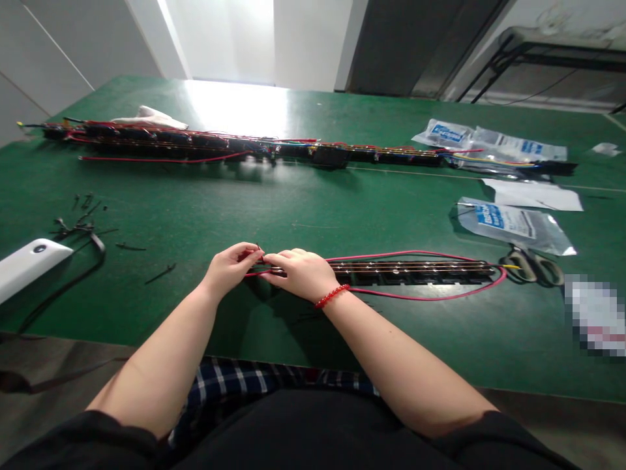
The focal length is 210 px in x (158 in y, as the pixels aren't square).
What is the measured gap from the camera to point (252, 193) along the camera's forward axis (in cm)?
51.8

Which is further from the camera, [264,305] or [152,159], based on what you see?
[152,159]

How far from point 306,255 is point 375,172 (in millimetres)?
441

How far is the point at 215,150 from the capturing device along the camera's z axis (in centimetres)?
56.6

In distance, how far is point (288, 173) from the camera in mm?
582

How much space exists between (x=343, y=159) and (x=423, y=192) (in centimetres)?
24.5

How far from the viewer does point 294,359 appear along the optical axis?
1.047 feet

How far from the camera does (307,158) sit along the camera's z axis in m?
0.621

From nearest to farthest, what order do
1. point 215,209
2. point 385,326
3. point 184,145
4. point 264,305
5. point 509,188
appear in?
point 385,326 → point 264,305 → point 215,209 → point 184,145 → point 509,188

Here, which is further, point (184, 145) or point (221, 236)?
point (184, 145)

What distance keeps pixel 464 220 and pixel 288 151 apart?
52.6 cm

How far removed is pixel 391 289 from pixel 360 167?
461 millimetres

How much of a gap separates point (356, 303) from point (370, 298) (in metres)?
0.104

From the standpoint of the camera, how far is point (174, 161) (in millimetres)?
568

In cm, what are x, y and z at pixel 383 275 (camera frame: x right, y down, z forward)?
(12.8, 9.9, 40.0)

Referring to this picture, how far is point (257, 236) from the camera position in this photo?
1.454 ft

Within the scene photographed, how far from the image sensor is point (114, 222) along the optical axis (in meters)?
0.431

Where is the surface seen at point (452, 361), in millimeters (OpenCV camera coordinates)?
(207, 253, 337)

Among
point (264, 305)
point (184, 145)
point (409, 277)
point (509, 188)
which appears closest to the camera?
point (264, 305)

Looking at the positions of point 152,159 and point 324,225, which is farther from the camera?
point 152,159

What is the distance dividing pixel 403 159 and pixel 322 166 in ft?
0.811

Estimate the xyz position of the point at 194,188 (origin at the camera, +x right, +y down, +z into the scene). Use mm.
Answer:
(-309, -160, 515)

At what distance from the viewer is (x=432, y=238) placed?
0.489 m
